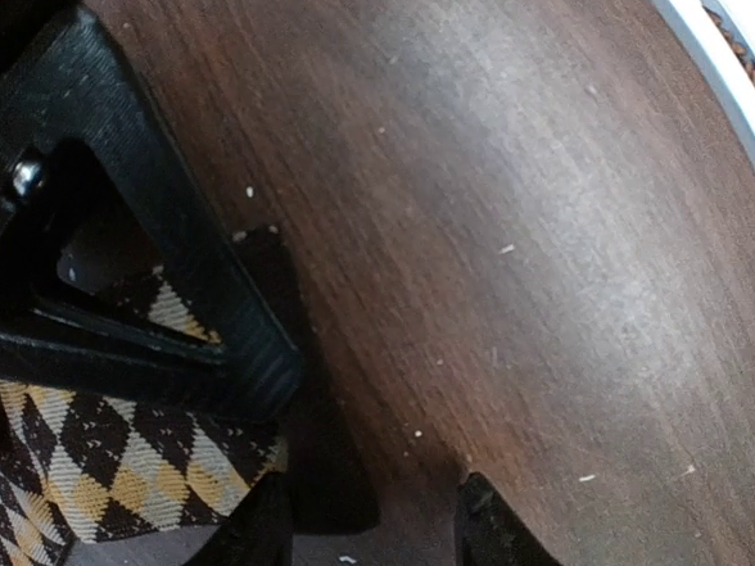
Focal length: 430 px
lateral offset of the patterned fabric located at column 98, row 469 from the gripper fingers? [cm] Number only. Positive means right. -8.4
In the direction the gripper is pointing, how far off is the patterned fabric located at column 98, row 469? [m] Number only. 0.007
